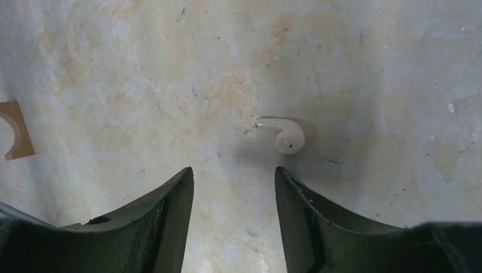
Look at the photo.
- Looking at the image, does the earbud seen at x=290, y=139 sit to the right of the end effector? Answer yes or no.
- Yes.
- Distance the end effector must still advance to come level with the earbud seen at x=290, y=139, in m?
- Around 0.011 meters.
